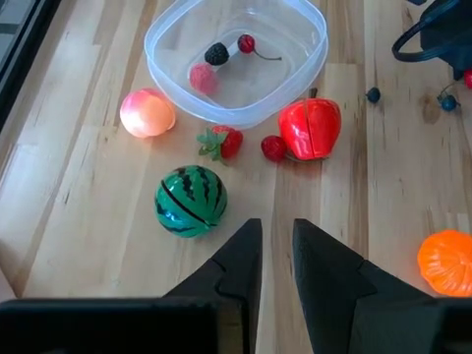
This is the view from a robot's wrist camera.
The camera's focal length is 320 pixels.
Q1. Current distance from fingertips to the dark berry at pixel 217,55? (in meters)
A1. 0.295 meters

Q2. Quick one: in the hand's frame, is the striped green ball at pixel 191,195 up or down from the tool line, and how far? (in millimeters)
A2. 42 millimeters down

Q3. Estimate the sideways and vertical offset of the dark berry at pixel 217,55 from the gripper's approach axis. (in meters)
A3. 0.052 meters left, 0.065 meters up

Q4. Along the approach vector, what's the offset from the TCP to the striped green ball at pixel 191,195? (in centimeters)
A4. 13.5 centimeters

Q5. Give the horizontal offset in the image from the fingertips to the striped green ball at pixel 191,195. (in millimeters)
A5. 60 millimeters left

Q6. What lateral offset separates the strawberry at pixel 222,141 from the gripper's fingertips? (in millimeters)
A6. 41 millimeters left

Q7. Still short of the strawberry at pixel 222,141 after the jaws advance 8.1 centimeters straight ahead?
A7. Yes

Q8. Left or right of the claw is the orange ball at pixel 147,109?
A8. Left

